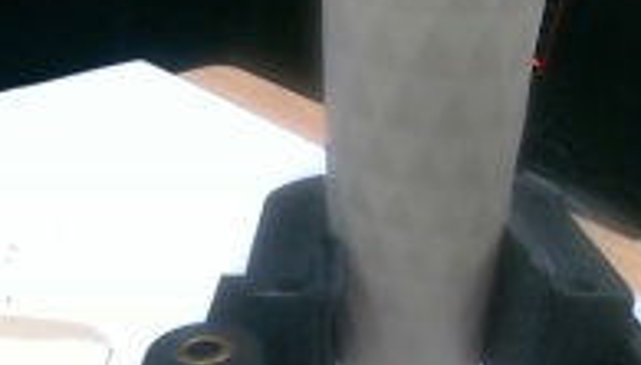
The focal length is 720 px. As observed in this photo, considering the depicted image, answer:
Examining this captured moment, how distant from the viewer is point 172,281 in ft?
1.202

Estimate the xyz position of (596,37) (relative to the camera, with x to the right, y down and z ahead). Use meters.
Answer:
(0.700, -0.365, 1.799)

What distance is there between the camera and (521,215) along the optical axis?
0.293 ft

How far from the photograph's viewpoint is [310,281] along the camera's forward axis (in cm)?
7.7

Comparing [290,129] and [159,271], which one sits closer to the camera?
[159,271]

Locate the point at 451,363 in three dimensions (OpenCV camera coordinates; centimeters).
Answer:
(1.7, 2.4, 9.1)

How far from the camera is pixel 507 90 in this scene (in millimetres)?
77

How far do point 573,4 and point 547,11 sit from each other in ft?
0.236

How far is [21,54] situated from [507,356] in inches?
50.66

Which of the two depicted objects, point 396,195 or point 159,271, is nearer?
point 396,195

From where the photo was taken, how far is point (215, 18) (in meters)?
1.534

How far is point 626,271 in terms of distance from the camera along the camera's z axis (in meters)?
0.451

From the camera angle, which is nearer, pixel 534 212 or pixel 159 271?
pixel 534 212

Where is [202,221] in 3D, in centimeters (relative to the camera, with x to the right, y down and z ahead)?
(-6.8, 2.3, 41.8)

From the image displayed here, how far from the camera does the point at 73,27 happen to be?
1.298 m

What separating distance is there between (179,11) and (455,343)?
4.748ft

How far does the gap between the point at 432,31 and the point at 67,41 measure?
52.22 inches

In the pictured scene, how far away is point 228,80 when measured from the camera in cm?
65.9

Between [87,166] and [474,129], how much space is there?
418 mm

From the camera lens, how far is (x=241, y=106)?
60.1cm

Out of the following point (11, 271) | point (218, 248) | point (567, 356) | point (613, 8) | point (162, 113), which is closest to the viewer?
point (567, 356)

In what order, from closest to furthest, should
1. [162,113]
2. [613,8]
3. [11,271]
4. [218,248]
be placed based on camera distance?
[11,271], [218,248], [162,113], [613,8]

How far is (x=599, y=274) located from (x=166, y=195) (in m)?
0.384
